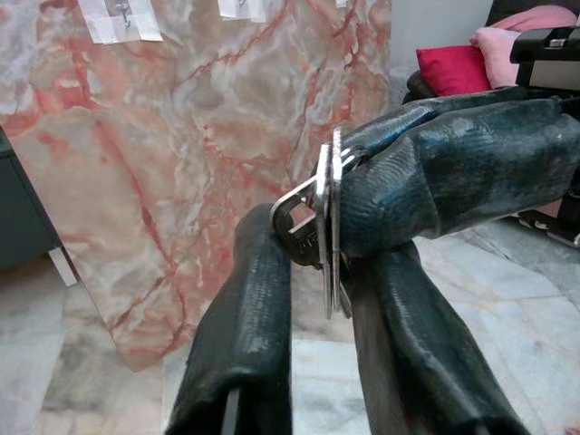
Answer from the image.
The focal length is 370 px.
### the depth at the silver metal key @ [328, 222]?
Approximately 3.0 in

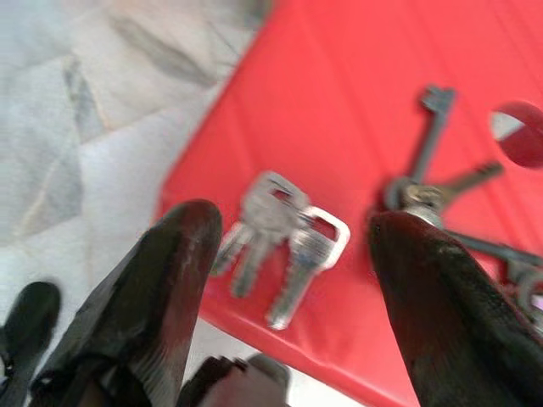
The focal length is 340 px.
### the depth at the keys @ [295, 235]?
Approximately 5.2 in

